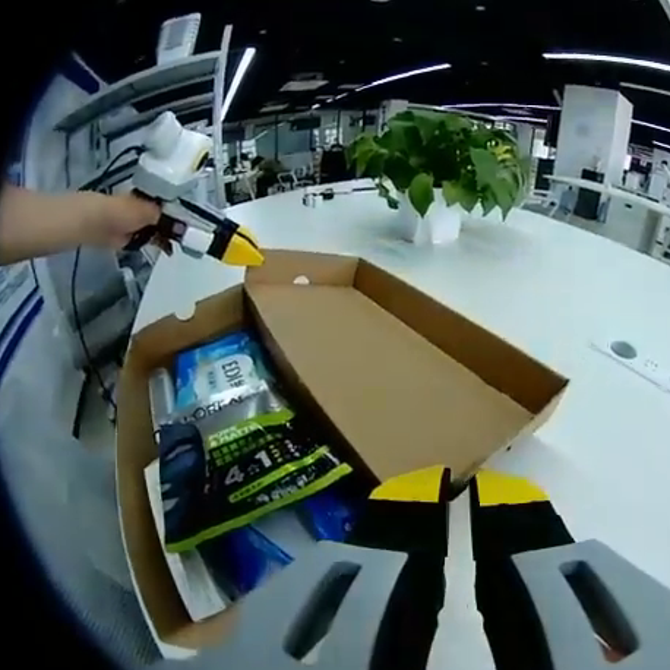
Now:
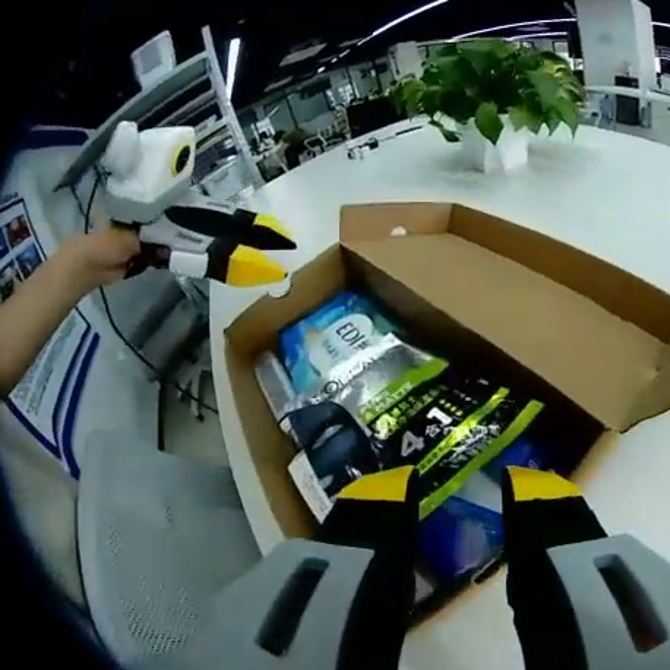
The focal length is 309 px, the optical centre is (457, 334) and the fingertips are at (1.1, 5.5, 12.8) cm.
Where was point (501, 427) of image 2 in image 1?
[308, 480]
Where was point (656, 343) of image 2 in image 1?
[520, 412]
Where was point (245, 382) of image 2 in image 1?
[137, 389]
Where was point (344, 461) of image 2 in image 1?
[183, 475]
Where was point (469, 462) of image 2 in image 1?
[269, 503]
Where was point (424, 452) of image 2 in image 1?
[241, 486]
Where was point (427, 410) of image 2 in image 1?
[257, 451]
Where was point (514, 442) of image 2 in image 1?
[314, 495]
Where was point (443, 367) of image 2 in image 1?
[288, 419]
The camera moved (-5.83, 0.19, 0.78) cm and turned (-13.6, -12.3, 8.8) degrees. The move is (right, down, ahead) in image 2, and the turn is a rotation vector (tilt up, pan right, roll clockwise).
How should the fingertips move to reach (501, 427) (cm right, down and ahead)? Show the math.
Match in image 1: (308, 480)
Lens distortion: too large to triangulate
Depth by eye ≈ 15.2 cm
Right of the camera ≈ 2.2 cm
Down from the camera ≈ 4.8 cm
From the fingertips = (right, down, depth) - fingertips = (2.2, 4.8, 15.2) - (1.1, 5.5, 12.8) = (1.1, -0.7, 2.4) cm
Between the fingers? no
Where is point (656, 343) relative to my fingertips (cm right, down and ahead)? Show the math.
Match in image 1: (520, 412)
Lens distortion: too large to triangulate
Depth by eye ≈ 21.7 cm
Right of the camera ≈ 16.4 cm
Down from the camera ≈ 0.7 cm
From the fingertips = (right, down, depth) - fingertips = (16.4, 0.7, 21.7) - (1.1, 5.5, 12.8) = (15.3, -4.8, 8.9) cm
Between the fingers? no
